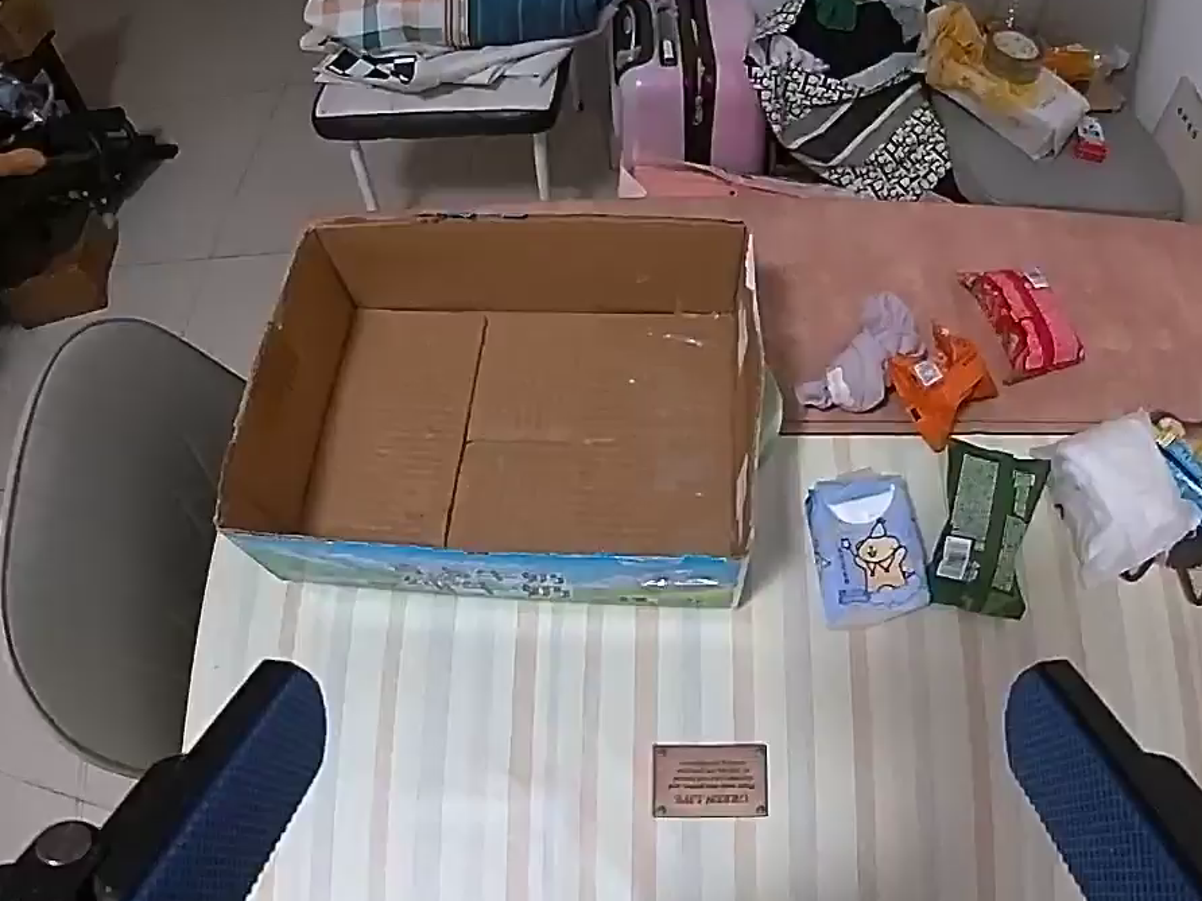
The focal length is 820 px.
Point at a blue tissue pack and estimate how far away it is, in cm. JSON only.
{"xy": [868, 552], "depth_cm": 54.4}
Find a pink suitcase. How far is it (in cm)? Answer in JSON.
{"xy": [686, 74], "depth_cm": 118.6}
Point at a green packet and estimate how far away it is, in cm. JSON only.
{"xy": [989, 525], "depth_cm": 54.9}
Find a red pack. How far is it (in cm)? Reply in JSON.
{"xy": [1023, 323], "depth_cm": 64.6}
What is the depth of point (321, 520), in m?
0.59
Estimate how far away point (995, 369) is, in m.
0.65
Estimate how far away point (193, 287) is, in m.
1.63
